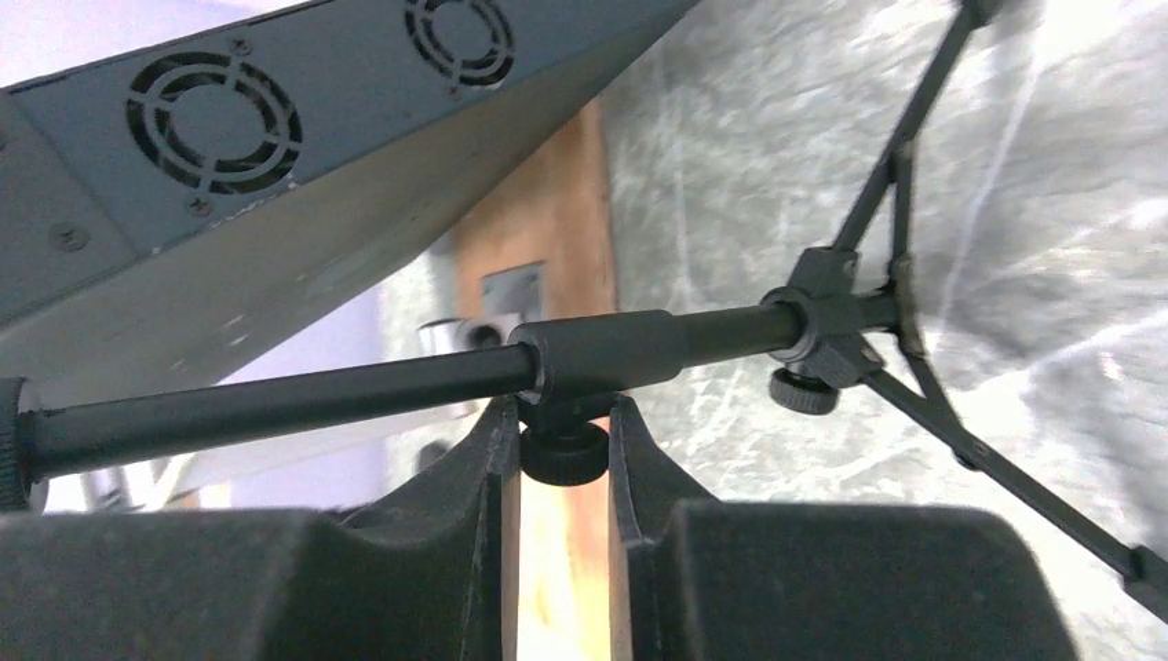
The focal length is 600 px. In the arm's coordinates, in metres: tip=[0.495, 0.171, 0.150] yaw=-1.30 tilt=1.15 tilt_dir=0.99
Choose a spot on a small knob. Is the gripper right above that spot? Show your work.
Small knob: pixel (800, 393)
Spot straight below the gripper: (792, 368)
Offset right in the picture ~ 0.004 m
Offset up in the picture ~ -0.007 m
Picture right, in the arm's axes = (cos(yaw), sin(yaw)) = (cos(-1.30), sin(-1.30)) = (0.267, -0.964)
Picture up, in the arm's axes = (-sin(yaw), cos(yaw)) = (0.964, 0.267)
Move = offset right * picture right + offset up * picture up = 0.004 * (0.267, -0.964) + (-0.007) * (0.964, 0.267) = (-0.006, -0.006) m
New position = tip + move = (0.495, 0.171) + (-0.006, -0.006) = (0.489, 0.165) m
Distance to move = sqrt((-0.006)**2 + (-0.006)**2) = 0.008 m
Lined up (within 0.02 m)? 0.008 < 0.02, so yes
